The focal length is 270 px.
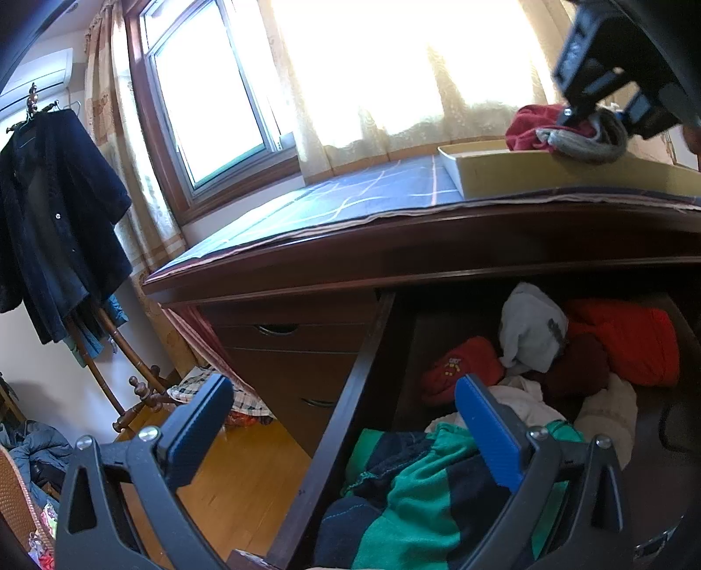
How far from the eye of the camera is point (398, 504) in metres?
0.086

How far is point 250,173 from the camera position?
0.891 m

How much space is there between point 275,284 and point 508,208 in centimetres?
20.7

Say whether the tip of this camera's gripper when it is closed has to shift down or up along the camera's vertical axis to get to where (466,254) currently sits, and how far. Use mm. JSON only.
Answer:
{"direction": "up", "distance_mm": 66}

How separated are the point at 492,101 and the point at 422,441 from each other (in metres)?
0.739

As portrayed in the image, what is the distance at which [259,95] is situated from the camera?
72.8cm

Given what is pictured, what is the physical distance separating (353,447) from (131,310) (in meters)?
1.478

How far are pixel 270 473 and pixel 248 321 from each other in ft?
2.278

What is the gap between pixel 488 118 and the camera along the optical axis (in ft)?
1.597

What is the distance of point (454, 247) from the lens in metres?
0.169

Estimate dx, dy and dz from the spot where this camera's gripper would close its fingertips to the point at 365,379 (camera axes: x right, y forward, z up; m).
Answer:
(0.014, 0.026, -0.013)

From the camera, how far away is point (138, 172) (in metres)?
0.860

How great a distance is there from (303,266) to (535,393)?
0.712 ft

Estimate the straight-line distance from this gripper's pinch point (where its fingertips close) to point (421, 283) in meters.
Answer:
0.105

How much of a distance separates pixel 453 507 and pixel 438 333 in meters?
0.221

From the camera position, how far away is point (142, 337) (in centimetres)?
115.4

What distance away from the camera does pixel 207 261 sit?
0.264m

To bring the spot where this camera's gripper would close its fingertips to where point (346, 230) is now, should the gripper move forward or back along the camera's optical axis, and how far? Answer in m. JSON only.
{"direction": "forward", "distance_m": 0.060}

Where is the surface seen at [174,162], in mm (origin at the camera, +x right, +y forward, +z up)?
(-824, 996, 672)

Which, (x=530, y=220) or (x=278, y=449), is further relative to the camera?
(x=278, y=449)

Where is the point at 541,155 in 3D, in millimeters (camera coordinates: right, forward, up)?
(128, 119, 93)

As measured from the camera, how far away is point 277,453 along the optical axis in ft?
2.709

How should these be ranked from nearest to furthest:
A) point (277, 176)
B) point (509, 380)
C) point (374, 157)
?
point (509, 380) → point (374, 157) → point (277, 176)

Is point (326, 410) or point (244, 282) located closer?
point (244, 282)

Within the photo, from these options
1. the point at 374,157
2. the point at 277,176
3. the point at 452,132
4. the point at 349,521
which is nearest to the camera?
the point at 349,521

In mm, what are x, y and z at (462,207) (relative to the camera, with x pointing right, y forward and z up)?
(79, 157, 61)

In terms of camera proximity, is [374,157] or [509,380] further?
[374,157]
